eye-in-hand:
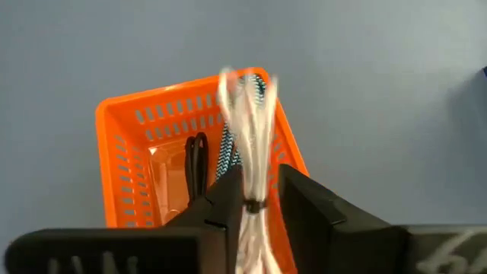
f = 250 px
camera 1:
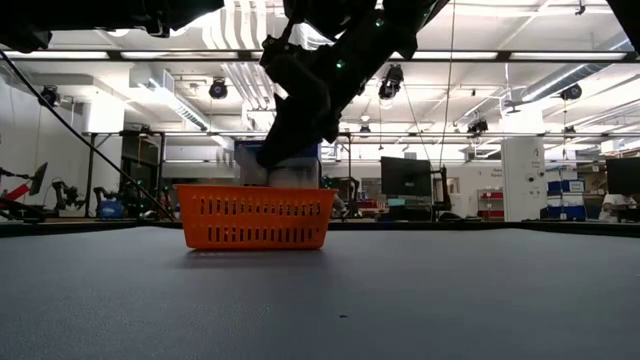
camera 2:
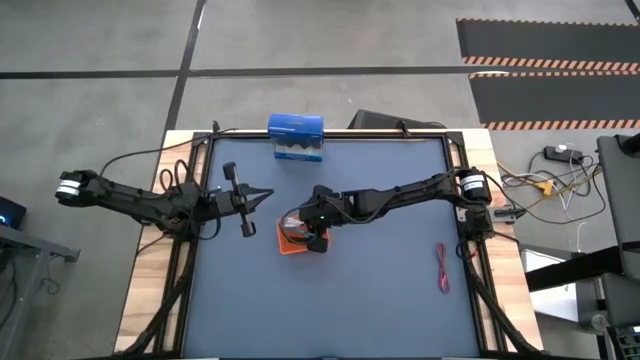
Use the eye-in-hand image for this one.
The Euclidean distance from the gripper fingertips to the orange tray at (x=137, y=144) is 11 centimetres.
